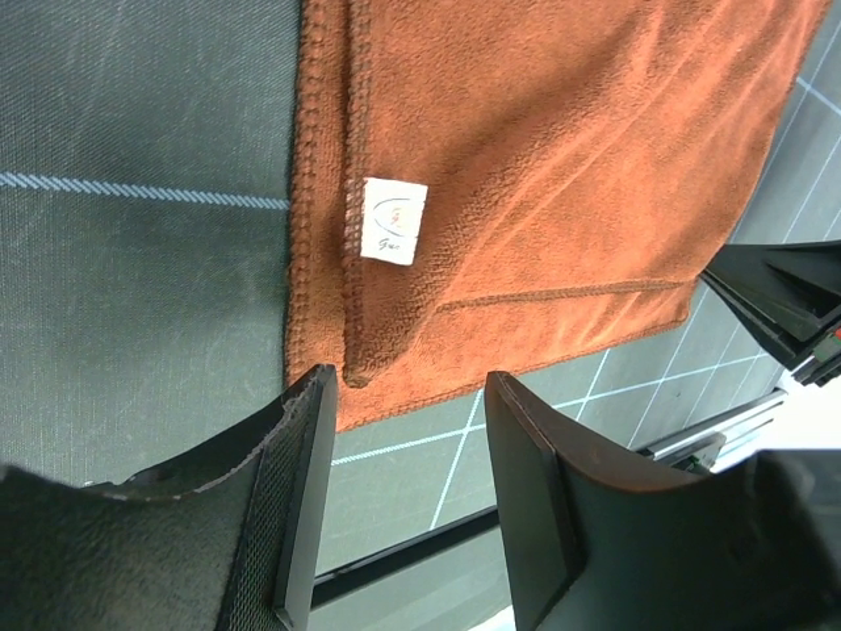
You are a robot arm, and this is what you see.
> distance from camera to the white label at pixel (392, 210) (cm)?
Around 15.6 centimetres.
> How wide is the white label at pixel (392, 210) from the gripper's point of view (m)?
0.017 metres, roughly.
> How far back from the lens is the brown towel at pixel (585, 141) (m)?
Somewhere near 0.186 metres.
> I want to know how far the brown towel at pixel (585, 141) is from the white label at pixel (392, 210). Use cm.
8.1 centimetres
